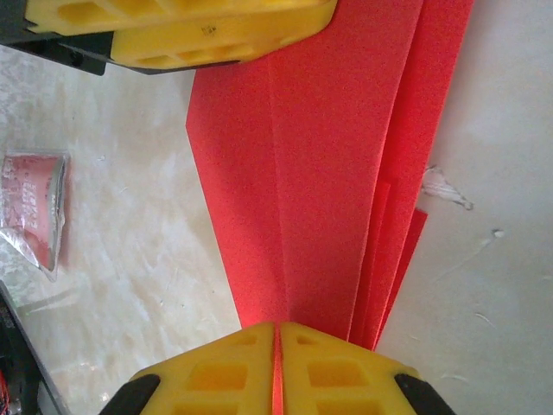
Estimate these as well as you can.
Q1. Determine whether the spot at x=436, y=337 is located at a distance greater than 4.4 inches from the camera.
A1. No.

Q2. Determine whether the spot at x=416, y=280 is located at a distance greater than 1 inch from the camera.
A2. Yes.

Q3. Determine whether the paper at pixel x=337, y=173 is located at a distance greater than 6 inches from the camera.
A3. No.

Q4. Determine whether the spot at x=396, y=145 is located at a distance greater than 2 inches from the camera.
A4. Yes.

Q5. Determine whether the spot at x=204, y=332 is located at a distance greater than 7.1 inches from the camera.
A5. No.

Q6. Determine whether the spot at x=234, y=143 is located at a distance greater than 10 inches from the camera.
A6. No.

